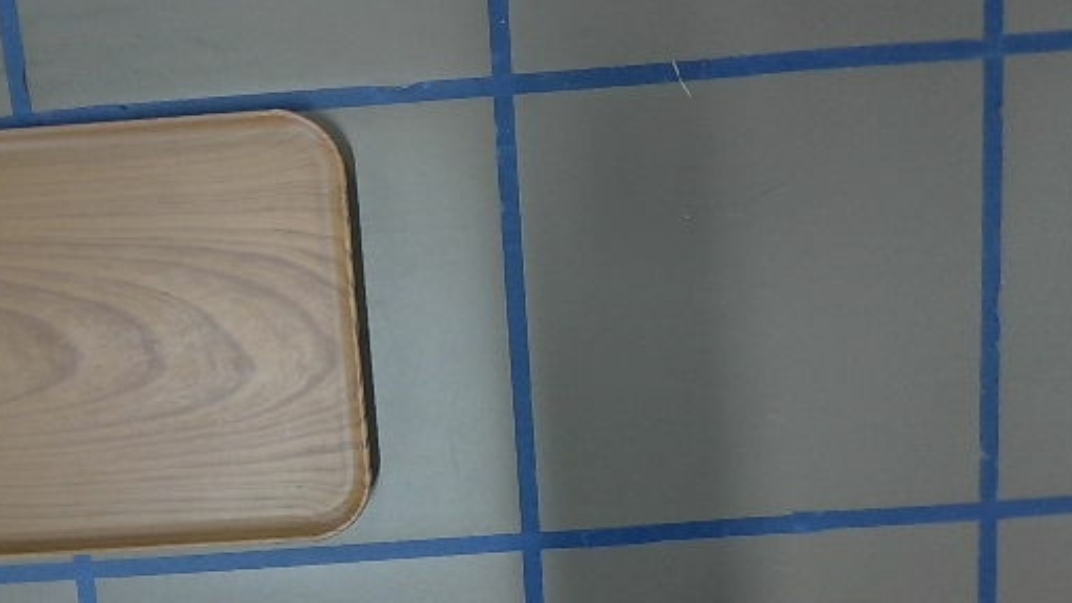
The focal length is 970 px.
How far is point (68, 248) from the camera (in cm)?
49.3
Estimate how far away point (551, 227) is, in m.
0.49
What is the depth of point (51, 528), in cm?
51.6
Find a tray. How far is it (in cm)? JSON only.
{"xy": [66, 335], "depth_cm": 49.9}
